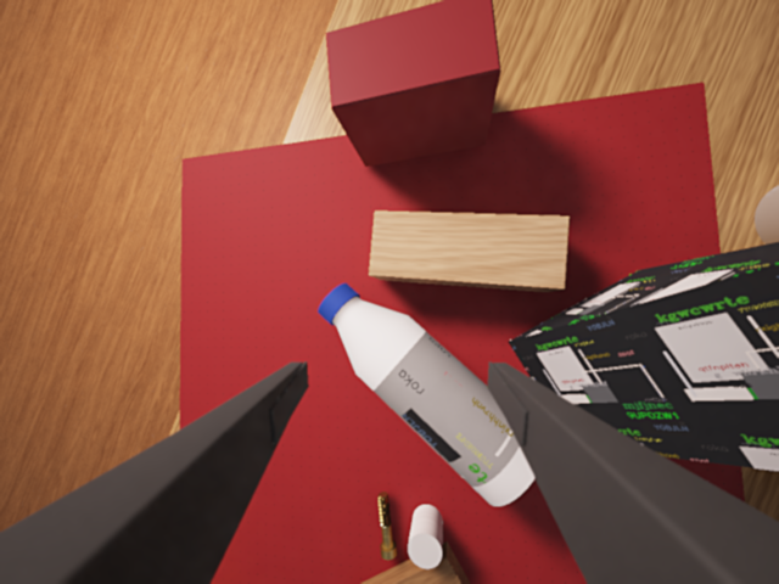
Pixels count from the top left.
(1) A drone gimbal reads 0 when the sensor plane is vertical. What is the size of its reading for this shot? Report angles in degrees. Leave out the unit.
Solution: 79
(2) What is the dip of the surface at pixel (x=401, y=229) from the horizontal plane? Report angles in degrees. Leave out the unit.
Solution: 0
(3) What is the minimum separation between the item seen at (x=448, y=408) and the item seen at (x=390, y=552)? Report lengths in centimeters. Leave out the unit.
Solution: 6
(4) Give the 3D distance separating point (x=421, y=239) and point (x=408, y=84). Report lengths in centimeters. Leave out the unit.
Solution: 9
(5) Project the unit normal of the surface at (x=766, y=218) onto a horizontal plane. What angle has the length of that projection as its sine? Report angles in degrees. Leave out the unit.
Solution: 79
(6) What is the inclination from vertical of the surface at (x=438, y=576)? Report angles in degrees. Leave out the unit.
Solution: 90
